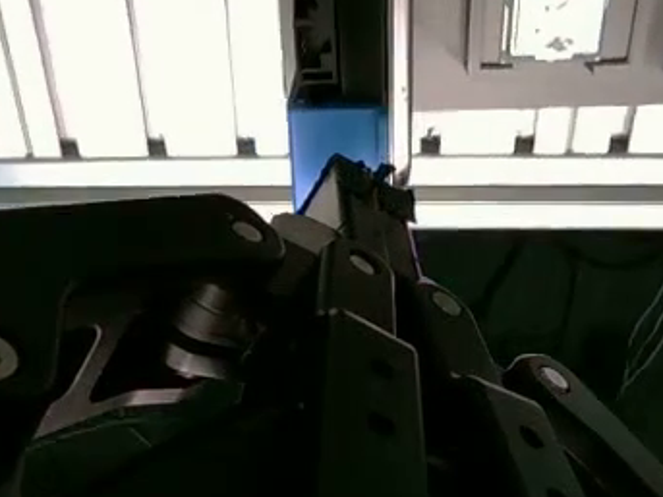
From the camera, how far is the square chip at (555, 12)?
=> 28.2 cm
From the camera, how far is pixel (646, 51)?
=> 29.8 cm
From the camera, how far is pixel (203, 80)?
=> 31.8 cm
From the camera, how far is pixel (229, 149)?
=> 33.3 cm
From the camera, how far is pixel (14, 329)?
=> 7.5 cm
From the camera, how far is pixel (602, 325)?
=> 137.2 cm
